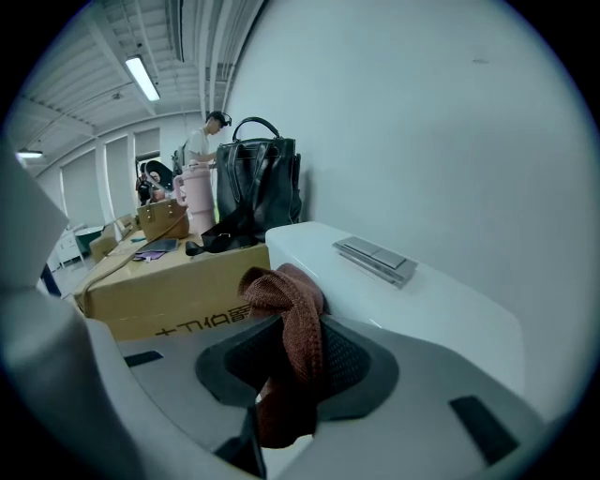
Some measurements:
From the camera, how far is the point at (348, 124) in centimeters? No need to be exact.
around 27 centimeters
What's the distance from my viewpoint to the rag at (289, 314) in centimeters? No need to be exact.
around 9 centimeters
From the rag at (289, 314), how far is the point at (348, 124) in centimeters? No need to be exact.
around 40 centimeters
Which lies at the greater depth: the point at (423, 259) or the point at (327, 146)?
the point at (327, 146)
